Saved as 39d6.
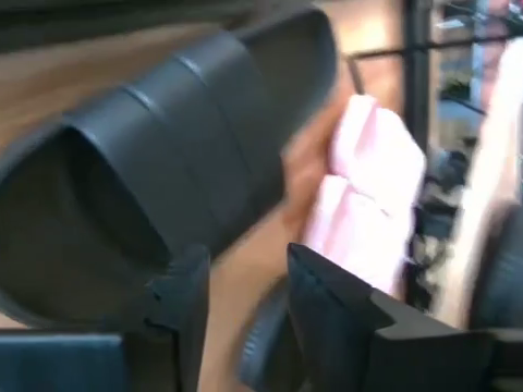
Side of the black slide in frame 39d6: left.
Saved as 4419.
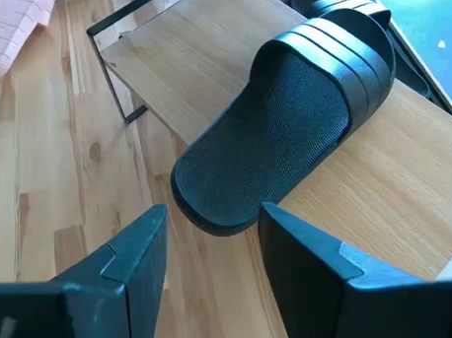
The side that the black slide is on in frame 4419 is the right.
